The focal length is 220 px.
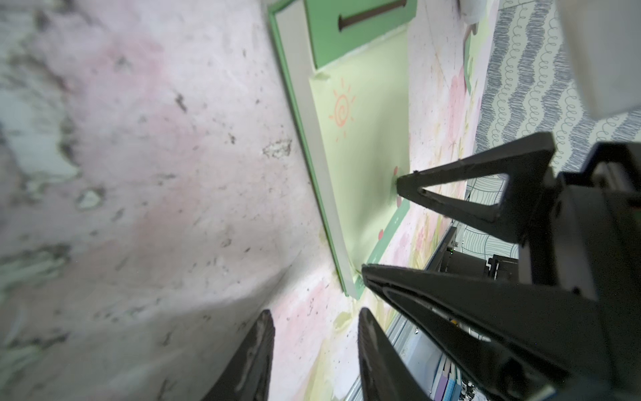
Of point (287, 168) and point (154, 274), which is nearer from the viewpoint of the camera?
point (154, 274)

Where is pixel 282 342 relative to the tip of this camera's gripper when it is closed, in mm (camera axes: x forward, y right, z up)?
(15, -16, -17)

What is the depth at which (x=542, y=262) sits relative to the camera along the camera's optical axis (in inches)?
4.66

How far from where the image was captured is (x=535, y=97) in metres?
0.496

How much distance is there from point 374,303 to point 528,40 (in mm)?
634

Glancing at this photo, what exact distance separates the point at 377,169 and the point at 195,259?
100mm

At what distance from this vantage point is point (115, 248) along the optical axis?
0.179 feet

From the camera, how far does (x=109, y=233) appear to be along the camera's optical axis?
0.053 meters

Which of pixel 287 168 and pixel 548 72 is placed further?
pixel 548 72

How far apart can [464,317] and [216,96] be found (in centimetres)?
11.0

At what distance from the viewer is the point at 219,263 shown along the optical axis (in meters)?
0.077

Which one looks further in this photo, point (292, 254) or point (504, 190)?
point (504, 190)

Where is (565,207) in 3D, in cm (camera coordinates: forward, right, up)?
(9.6, 10.7, -0.5)

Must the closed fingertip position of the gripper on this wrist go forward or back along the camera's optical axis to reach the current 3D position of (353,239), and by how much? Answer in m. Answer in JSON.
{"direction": "forward", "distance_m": 0.027}

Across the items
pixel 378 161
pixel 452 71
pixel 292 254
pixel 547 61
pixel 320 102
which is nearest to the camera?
pixel 320 102

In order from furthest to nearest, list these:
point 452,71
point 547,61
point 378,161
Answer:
point 547,61, point 452,71, point 378,161

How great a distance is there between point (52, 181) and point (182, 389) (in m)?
0.070

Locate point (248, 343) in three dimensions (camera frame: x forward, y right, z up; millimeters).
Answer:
(74, -22, -46)

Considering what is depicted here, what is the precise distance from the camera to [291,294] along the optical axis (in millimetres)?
110

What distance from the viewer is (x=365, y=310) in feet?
0.301

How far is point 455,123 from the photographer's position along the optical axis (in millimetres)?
329

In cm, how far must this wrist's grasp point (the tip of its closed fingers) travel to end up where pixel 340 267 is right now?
4.2

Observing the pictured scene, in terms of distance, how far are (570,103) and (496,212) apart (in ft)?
1.828

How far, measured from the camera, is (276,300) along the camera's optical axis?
0.333 feet

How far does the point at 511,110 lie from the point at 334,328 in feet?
2.116

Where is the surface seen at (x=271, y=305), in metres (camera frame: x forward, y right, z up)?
(0.100, -0.020, -0.046)

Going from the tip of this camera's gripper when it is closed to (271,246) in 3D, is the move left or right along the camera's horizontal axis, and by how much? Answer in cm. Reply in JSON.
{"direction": "left", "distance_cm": 1.9}
